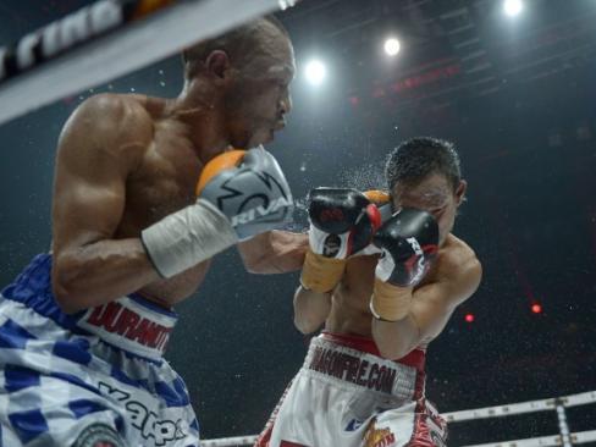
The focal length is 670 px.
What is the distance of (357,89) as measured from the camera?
26.1 feet

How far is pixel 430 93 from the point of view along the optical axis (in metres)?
8.03

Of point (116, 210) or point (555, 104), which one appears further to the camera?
point (555, 104)

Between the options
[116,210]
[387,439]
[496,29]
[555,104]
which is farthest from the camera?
[555,104]

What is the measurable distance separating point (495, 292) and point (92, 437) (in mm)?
8873

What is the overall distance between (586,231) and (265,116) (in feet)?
28.9

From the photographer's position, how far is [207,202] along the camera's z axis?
1.34m

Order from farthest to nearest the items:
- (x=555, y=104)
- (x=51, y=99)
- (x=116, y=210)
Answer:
(x=555, y=104)
(x=116, y=210)
(x=51, y=99)

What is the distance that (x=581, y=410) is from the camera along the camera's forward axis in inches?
318

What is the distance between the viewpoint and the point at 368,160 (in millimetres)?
8609

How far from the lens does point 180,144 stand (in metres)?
1.61

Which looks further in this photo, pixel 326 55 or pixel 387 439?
pixel 326 55

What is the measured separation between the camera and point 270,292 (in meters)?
9.13

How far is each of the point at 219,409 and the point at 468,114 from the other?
5.19m

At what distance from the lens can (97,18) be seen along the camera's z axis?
59 centimetres

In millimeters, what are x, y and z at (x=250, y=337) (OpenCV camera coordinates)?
(-647, 1574, 9295)

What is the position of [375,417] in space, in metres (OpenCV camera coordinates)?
(0.25, 0.62, 2.16)

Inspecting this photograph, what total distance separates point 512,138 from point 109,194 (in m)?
8.35

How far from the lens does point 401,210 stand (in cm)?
219

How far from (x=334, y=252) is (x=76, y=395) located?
1068 mm

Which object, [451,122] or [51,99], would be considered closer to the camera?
[51,99]

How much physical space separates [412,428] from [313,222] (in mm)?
705

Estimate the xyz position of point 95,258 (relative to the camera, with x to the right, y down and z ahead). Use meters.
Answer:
(-0.39, 0.07, 1.30)
